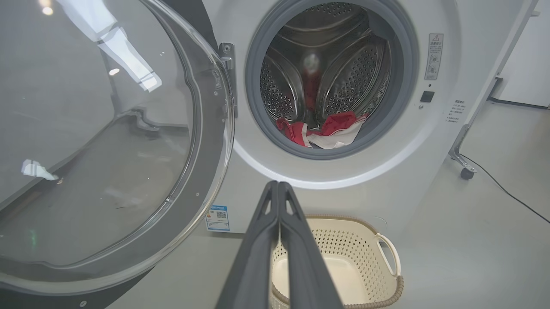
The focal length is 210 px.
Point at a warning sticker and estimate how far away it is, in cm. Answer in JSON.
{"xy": [434, 55], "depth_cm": 34.3}
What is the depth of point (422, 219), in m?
0.782
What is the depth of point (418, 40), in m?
0.338
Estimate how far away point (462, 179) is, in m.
0.935
